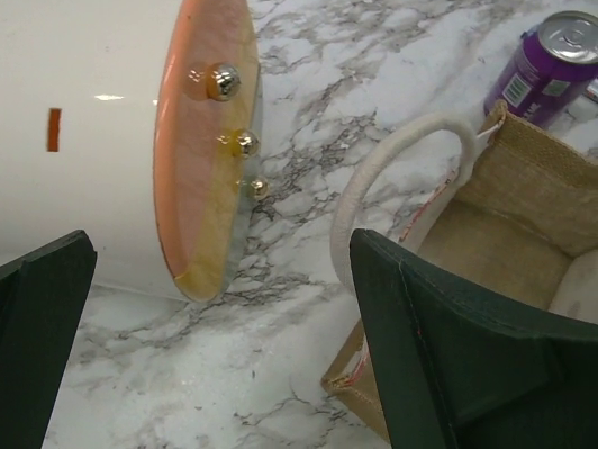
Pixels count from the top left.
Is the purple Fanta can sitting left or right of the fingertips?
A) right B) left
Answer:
A) right
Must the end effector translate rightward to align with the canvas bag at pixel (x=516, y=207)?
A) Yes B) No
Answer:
A) Yes
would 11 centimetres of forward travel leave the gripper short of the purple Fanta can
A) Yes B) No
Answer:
A) Yes
